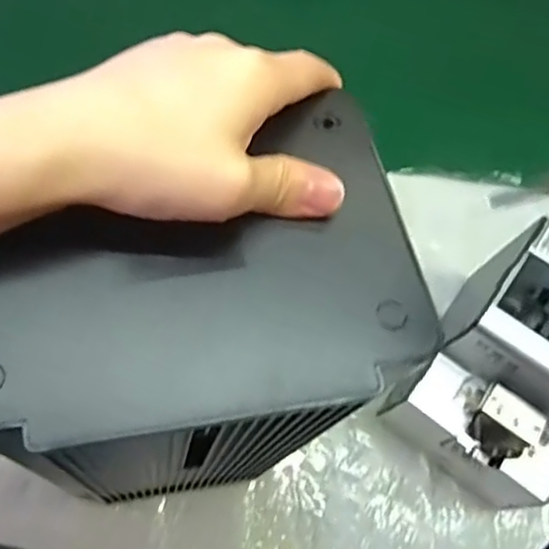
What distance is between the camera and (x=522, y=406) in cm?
53.5

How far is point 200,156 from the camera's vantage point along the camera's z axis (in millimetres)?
221

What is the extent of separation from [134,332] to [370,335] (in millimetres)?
92

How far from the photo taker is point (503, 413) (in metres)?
0.529

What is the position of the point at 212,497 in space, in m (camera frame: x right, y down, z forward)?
(-0.057, 0.196, 0.560)

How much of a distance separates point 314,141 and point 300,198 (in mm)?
40

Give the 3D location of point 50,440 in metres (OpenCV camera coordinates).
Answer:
(-0.082, 0.060, 0.218)

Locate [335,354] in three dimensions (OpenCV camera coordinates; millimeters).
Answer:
(21, 30, 250)

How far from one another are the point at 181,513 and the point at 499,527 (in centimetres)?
27.0

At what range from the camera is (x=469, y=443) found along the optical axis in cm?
54.6

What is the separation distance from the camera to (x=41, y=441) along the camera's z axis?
0.217 metres

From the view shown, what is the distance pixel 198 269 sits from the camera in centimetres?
25.2

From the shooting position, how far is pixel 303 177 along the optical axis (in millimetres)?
259

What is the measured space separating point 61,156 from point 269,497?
0.432 metres

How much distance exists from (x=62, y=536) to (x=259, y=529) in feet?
0.557

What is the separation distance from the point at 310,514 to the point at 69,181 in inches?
17.11

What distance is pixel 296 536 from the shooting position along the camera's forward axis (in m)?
0.556

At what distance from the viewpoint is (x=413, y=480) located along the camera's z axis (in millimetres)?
599
